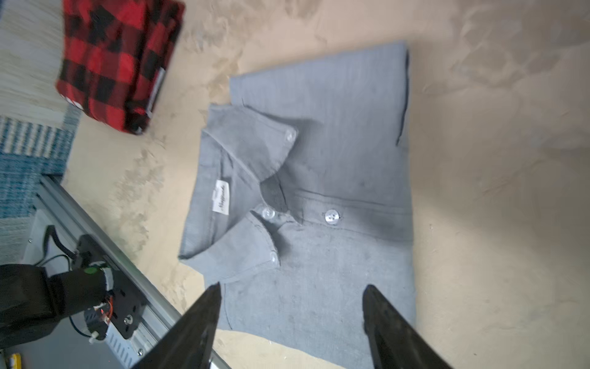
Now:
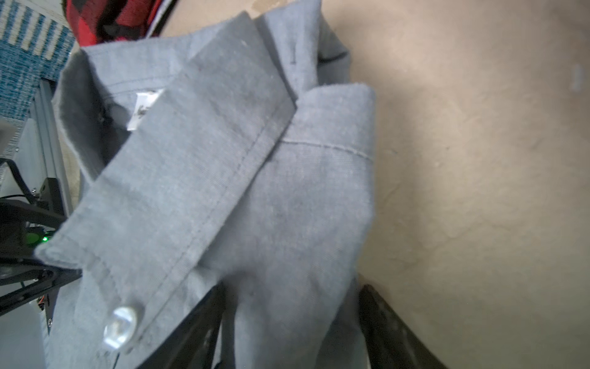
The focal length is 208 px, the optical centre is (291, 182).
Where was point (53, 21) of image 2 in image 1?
[48, 127]
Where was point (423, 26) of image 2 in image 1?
[284, 53]
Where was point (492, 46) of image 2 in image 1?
[306, 52]
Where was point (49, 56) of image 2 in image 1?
[47, 155]
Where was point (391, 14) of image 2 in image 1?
[272, 52]
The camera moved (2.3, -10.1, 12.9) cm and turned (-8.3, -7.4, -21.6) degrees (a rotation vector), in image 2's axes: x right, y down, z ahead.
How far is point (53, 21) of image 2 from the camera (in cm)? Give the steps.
Match in image 1: (48, 127)
Lens distortion: small, but non-square pixels can throw off triangulation
Depth by eye ≈ 35.2 cm
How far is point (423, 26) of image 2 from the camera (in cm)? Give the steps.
Match in image 1: (284, 53)
Lens distortion: small, but non-square pixels can throw off triangulation
Depth by eye ≈ 9.4 cm
